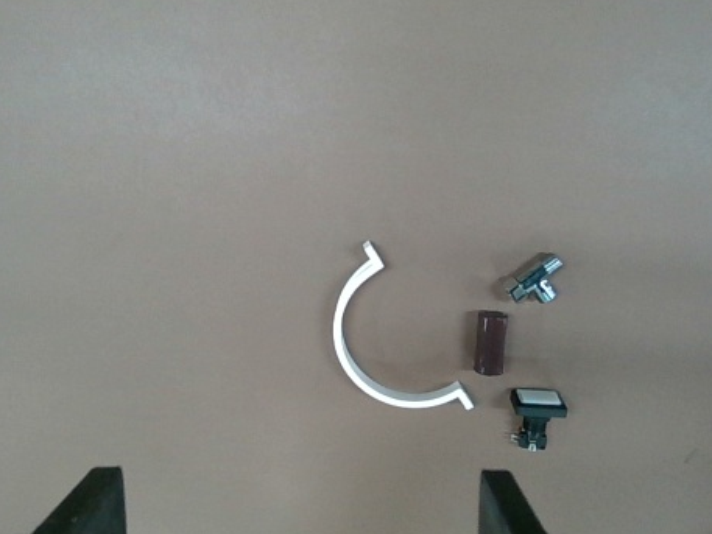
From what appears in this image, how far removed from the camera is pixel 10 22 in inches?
22.96

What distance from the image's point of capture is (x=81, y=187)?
2.002 ft

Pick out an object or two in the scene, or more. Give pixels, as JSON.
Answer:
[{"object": "white half ring", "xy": [357, 372]}]

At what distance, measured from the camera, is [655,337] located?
0.619 metres

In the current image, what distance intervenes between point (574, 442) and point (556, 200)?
0.849ft

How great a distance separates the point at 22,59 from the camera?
589mm

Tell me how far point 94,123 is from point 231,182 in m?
0.150

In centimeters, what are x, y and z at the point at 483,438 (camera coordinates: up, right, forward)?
(-18.3, 13.6, 64.4)

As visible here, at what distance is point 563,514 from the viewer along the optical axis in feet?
2.156

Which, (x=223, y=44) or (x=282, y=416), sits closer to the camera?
(x=223, y=44)

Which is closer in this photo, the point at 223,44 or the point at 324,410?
the point at 223,44

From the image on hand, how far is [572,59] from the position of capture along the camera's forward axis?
575mm

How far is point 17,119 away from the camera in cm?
60.0

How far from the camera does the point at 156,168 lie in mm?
605

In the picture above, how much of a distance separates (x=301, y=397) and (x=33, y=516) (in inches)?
13.79

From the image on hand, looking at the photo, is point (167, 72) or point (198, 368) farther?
point (198, 368)

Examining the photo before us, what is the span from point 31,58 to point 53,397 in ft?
1.173

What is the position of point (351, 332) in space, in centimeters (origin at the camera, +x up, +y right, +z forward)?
(-6.8, -0.5, 62.9)
